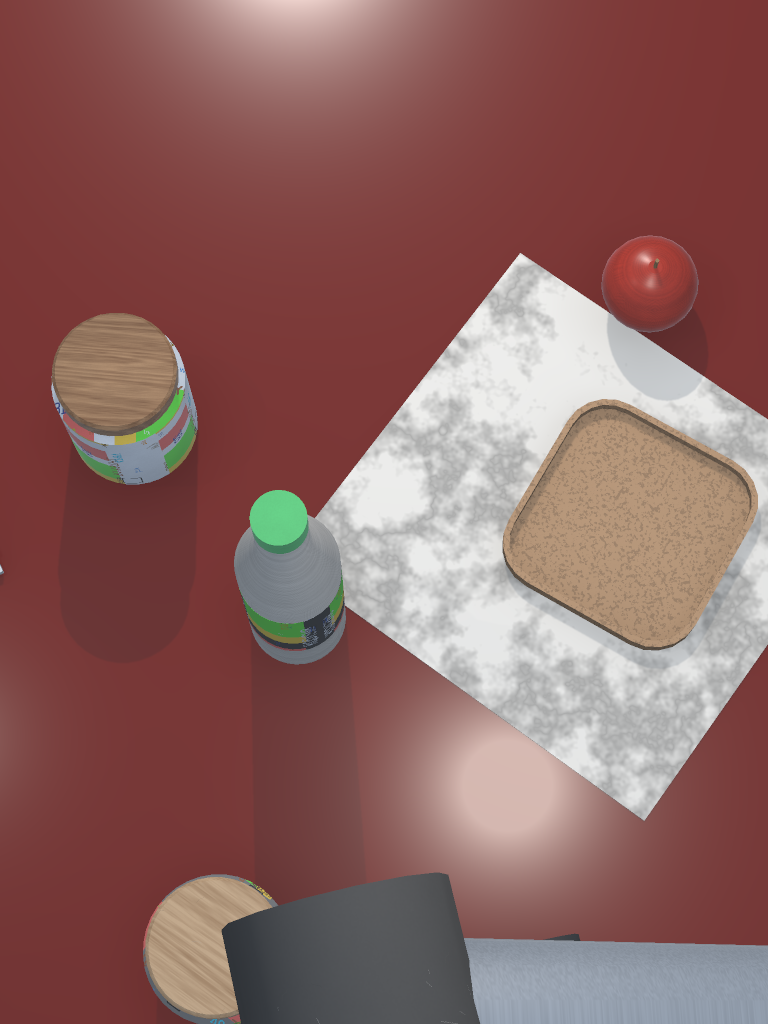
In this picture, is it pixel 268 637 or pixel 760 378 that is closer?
pixel 268 637

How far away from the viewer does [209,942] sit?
3.708 ft

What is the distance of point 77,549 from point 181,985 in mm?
303

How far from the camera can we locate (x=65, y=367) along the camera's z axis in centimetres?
121.3

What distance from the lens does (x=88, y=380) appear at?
3.971ft

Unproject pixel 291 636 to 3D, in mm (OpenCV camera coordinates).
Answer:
(-54, 73, 1194)

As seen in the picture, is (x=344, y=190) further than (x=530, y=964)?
Yes

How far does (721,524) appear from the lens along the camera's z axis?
1293mm

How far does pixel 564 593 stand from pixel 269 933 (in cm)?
71.7

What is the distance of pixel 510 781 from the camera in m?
1.253

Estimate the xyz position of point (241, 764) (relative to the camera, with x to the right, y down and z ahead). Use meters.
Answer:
(-0.088, 0.155, 1.256)

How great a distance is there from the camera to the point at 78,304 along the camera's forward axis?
52.74 inches

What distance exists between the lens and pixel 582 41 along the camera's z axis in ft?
4.563

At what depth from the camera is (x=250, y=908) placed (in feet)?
3.724

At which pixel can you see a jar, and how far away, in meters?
(198, 946), 1.130 meters

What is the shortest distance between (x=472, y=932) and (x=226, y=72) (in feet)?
1.952

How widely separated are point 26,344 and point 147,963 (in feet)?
1.394

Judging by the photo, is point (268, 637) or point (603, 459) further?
point (603, 459)
